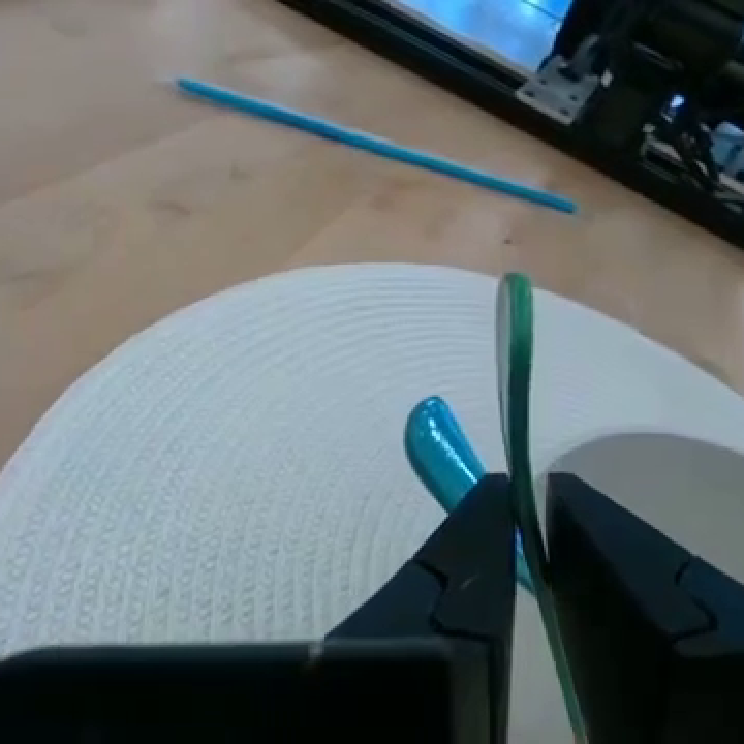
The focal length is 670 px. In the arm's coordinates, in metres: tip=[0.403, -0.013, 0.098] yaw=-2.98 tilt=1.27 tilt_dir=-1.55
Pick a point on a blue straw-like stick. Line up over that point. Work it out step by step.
Blue straw-like stick: at (215, 94)
Going straight down, the gripper lands at: (342, 739)
Error right in the picture ≈ -0.128 m
Error up in the picture ≈ 0.327 m
Picture right, in the arm's axes = (cos(yaw), sin(yaw)) = (cos(-2.98), sin(-2.98)) = (-0.987, -0.161)
Picture up, in the arm's axes = (-sin(yaw), cos(yaw)) = (0.161, -0.987)
Move = error right × picture right + error up × picture up = -0.128 × (-0.987, -0.161) + 0.327 × (0.161, -0.987) = (0.179, -0.302) m
New position = tip + move = (0.403, -0.013) + (0.179, -0.302) = (0.582, -0.315) m
Distance to move = √(0.179² + (-0.302)²) = 0.351 m
Lined up before the move (within 0.02 m)? 0.351 ≥ 0.02, so no
